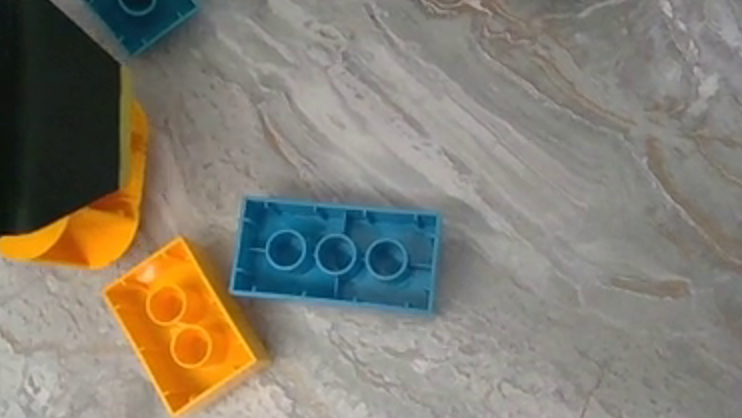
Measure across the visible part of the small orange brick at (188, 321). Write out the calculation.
Actual size ~ 3.5 cm
Opposite edges: (138, 355), (226, 297)
Size in pixels = sqrt((226 - 138)**2 + (355 - 297)**2) = 105 px
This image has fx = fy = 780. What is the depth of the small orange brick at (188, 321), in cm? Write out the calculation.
Distance from the camera = focal length * actual size / size in pixels = 780 * 3.5 / 105 = 26.0 cm
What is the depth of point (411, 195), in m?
0.27
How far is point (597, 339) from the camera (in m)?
0.25
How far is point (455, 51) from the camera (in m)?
0.28
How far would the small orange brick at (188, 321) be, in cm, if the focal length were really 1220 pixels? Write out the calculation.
Distance from the camera = focal length * actual size / size in pixels = 1220 * 3.5 / 105 = 40.7 cm
